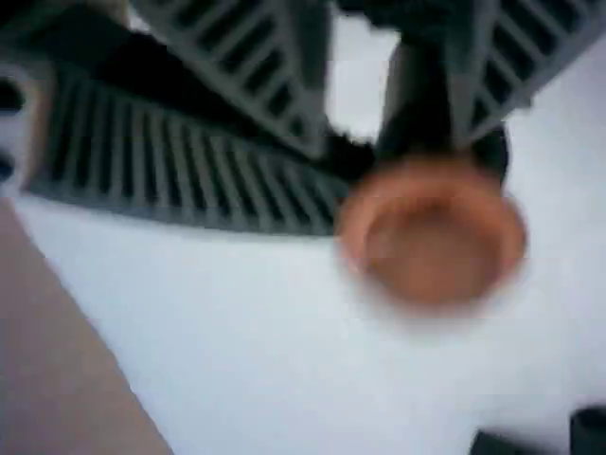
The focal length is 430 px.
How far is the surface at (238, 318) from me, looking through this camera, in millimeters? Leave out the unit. 274
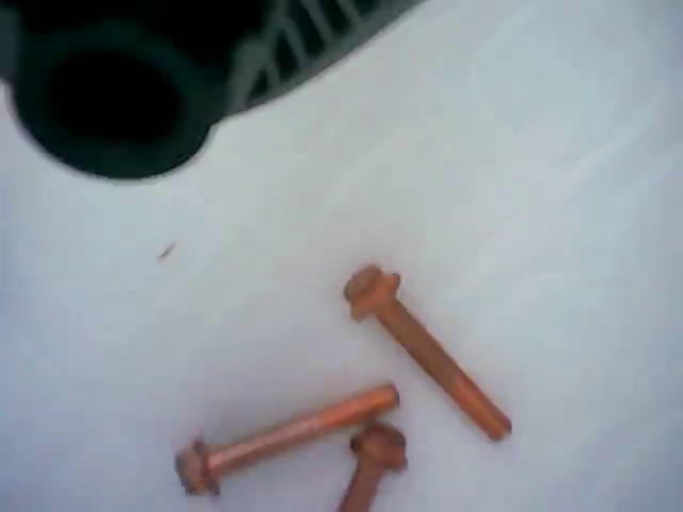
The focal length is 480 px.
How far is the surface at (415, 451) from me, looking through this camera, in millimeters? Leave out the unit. 322
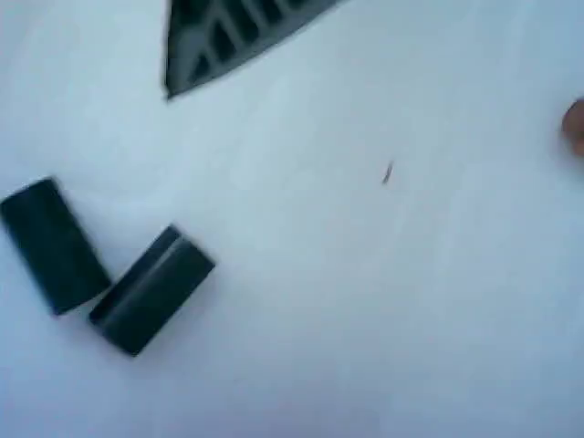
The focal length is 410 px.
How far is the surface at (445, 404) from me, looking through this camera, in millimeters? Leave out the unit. 267
